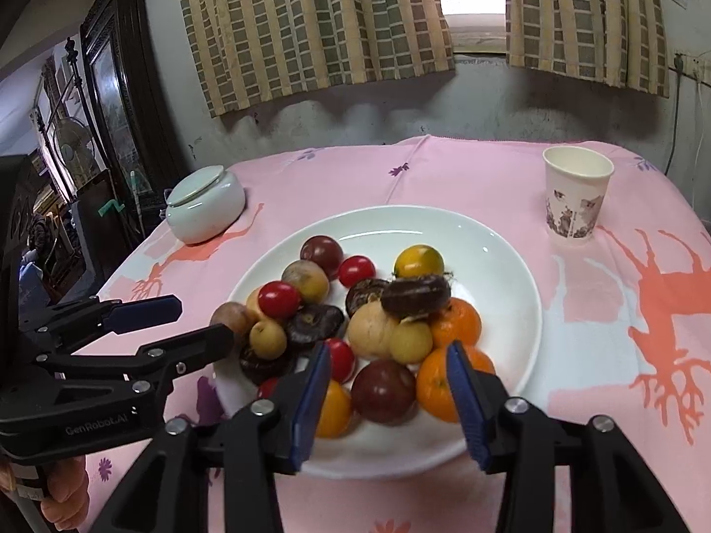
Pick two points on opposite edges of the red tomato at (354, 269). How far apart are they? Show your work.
Actual span ≈ 3.1 cm
Edges: (338, 277), (371, 262)
Span in pixels = sqrt((371 - 338)^2 + (277 - 262)^2) = 36 px
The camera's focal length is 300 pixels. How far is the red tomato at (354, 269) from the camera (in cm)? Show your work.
Distance = focal length * actual span / span in pixels = 300 * 3.1 / 36 = 25.8 cm
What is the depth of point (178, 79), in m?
0.908
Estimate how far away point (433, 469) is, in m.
0.155
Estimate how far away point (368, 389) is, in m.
0.161
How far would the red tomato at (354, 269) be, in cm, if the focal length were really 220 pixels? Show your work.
Distance = focal length * actual span / span in pixels = 220 * 3.1 / 36 = 18.9 cm
